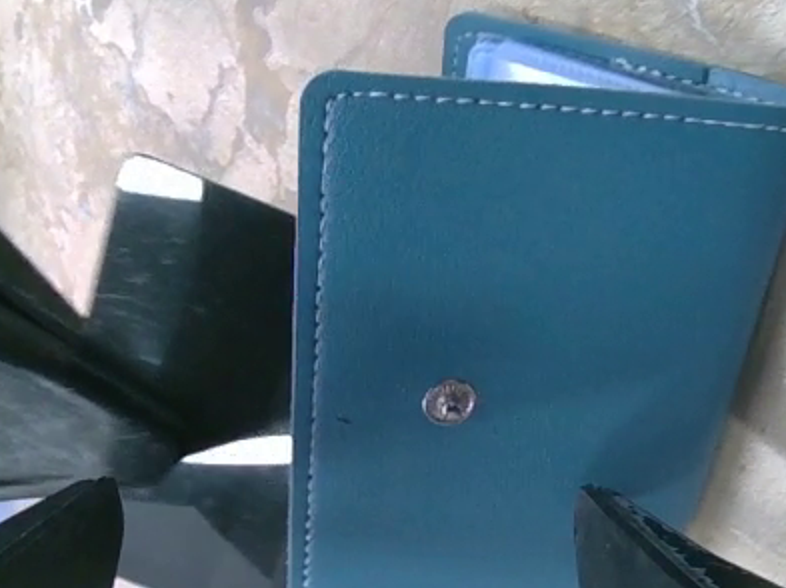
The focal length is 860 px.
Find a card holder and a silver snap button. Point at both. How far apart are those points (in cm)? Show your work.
Card holder: at (545, 199), depth ≈ 12.5 cm
Silver snap button: at (451, 399), depth ≈ 13.9 cm
Gap across the image ≈ 3.2 cm
Depth gap = 13.9 - 12.5 = 1.4 cm
Distance = sqrt(gap across the image^2 + depth gap^2) = sqrt(3.2^2 + 1.4^2) = 3.5 cm
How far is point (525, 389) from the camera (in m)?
0.139
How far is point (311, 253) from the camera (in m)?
0.128
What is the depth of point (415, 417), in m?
0.140
